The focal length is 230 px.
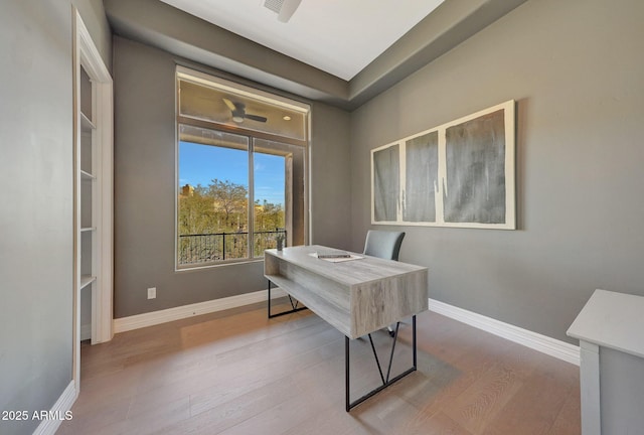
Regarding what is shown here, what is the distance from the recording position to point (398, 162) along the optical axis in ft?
10.7

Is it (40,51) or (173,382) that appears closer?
(40,51)

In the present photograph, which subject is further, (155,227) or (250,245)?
(250,245)

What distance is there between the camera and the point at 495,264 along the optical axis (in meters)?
2.32

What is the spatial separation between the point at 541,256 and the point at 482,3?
90.8 inches

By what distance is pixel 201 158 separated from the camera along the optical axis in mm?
3053

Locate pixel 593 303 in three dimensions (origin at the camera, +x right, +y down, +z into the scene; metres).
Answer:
(1.47, 0.47, 1.26)

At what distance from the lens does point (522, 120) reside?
212cm

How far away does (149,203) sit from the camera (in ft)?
8.43

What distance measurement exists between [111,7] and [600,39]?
13.4 feet

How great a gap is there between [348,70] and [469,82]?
170cm

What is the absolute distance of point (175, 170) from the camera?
8.96 feet

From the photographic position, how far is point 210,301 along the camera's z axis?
2887 mm

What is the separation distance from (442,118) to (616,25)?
1299 millimetres

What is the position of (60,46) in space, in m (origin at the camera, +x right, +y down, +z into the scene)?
(-1.56, -1.02, 1.39)

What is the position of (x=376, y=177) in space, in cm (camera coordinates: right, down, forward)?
(85, -62, 362)

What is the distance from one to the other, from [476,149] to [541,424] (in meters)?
2.19

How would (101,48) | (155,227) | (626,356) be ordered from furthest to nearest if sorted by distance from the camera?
(155,227), (101,48), (626,356)

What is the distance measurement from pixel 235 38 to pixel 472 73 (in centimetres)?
271

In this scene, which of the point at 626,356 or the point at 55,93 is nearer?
the point at 626,356

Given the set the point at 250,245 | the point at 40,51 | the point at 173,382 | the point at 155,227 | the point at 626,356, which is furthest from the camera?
the point at 250,245

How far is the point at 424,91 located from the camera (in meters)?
2.95

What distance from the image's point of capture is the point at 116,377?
1.72 m
